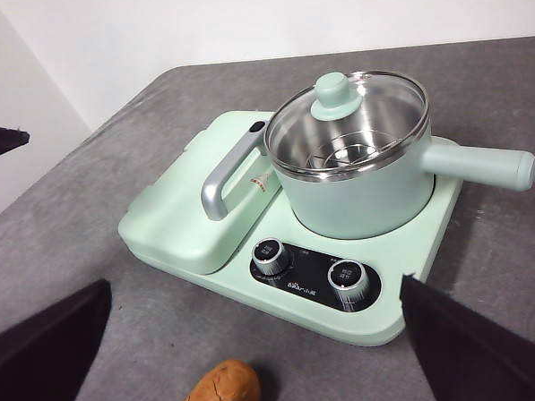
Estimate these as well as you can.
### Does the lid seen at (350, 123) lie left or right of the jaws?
Right, that's it.

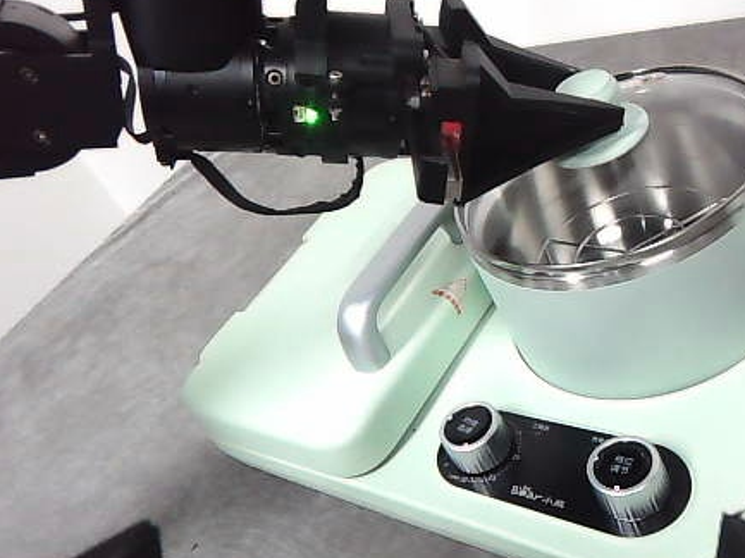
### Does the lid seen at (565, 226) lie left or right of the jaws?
Right, that's it.

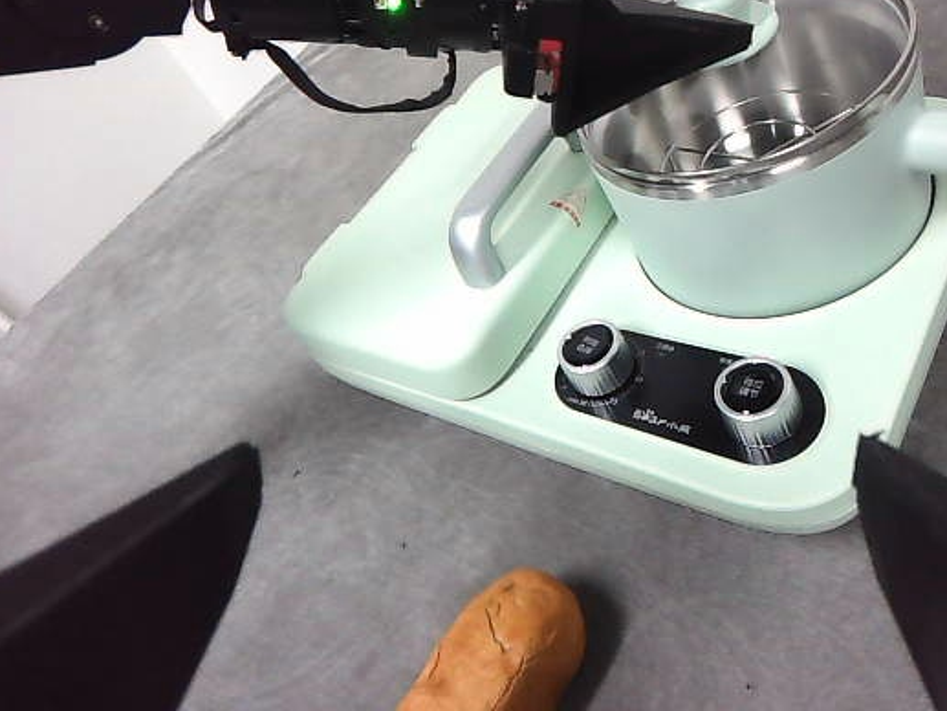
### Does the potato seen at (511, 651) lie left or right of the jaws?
Left, that's it.

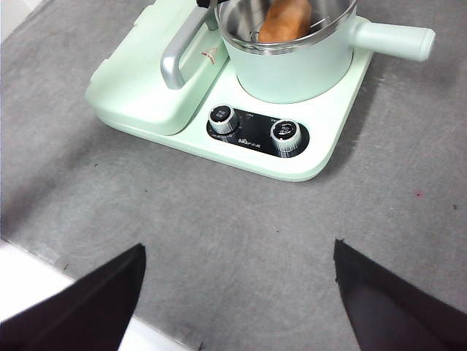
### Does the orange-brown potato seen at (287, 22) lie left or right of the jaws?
Right, that's it.

